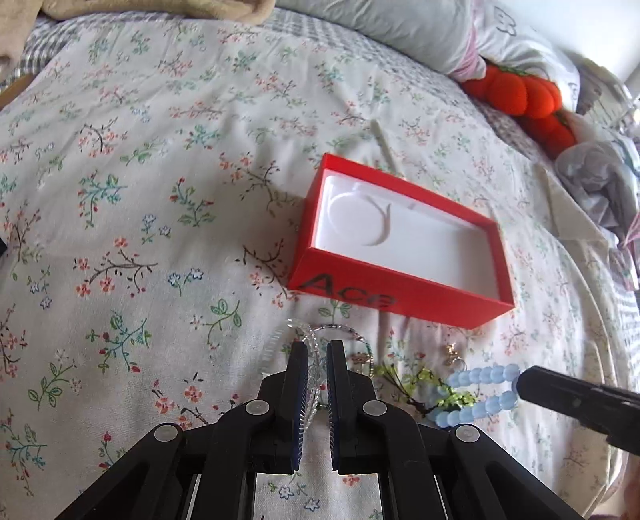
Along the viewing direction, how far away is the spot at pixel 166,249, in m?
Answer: Its depth is about 0.185 metres.
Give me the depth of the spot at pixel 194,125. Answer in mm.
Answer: Somewhere near 251 millimetres.
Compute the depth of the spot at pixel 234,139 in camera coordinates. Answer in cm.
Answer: It's 26.0 centimetres away.
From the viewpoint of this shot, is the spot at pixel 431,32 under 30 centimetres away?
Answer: No
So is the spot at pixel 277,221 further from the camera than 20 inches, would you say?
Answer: No
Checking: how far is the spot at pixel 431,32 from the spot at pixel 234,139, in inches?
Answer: Best guess: 23.8 inches.
